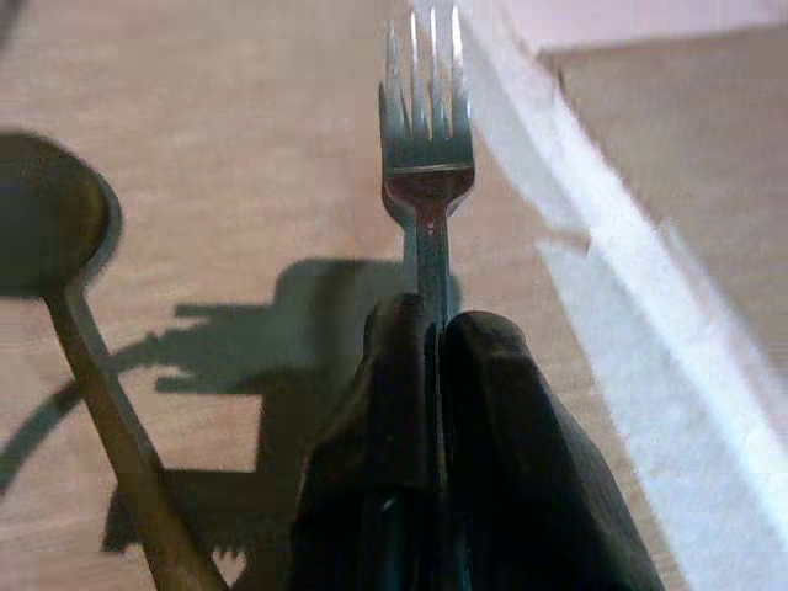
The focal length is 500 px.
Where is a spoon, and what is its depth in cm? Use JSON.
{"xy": [58, 208], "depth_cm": 15.1}
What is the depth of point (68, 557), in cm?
10.5
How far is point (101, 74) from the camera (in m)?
0.200
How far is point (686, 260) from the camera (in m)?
0.149
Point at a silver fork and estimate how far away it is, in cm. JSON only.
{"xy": [427, 156], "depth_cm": 16.6}
